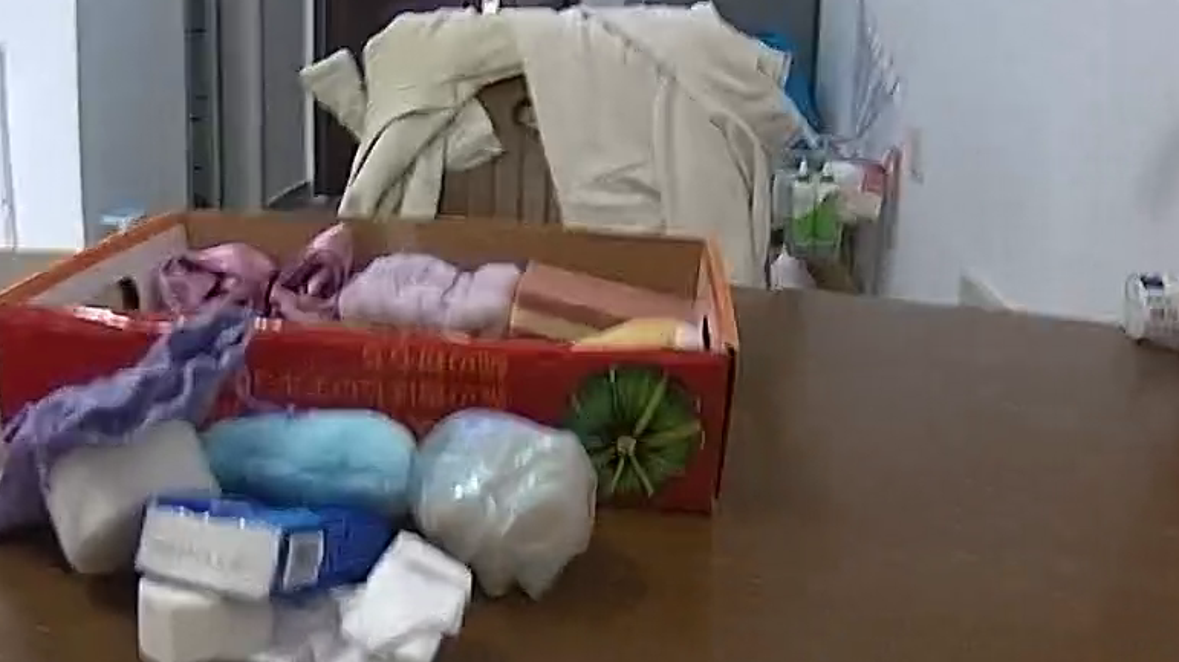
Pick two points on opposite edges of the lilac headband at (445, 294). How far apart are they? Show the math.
True span ≈ 9.3 cm
Opposite edges: (348, 283), (513, 303)
Span in the image = √((513 - 348)² + (303 - 283)²) = 166 px
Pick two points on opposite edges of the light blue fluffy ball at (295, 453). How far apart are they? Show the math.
True span ≈ 7.7 cm
Opposite edges: (202, 438), (416, 473)
Span in the image = √((416 - 202)² + (473 - 438)²) = 217 px
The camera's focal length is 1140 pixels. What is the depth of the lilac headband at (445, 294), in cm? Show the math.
Depth = focal length · true span / span in the image = 1140 · 9.3 / 166 = 63.9 cm
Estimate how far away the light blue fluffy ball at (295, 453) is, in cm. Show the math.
Depth = focal length · true span / span in the image = 1140 · 7.7 / 217 = 40.5 cm
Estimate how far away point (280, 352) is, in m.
0.458
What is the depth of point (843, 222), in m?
2.038
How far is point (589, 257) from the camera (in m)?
0.644
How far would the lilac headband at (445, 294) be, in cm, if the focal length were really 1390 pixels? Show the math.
Depth = focal length · true span / span in the image = 1390 · 9.3 / 166 = 77.9 cm
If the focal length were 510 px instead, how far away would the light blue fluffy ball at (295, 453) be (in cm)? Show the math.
Depth = focal length · true span / span in the image = 510 · 7.7 / 217 = 18.1 cm
